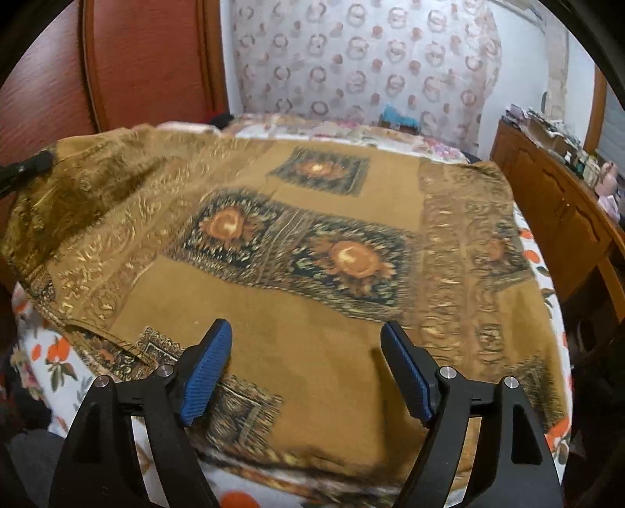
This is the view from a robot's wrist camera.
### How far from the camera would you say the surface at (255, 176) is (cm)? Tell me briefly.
Seen from the camera, the surface at (255, 176) lies at a depth of 24 cm.

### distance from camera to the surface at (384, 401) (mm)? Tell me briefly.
The surface at (384, 401) sits 95 mm from the camera.

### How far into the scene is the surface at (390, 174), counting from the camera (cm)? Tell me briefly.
Along the camera's viewing axis, the surface at (390, 174) is 24 cm out.

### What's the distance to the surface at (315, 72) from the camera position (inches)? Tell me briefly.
In camera coordinates, the surface at (315, 72) has a depth of 61 in.

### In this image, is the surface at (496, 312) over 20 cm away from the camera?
No

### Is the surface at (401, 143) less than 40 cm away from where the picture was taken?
No

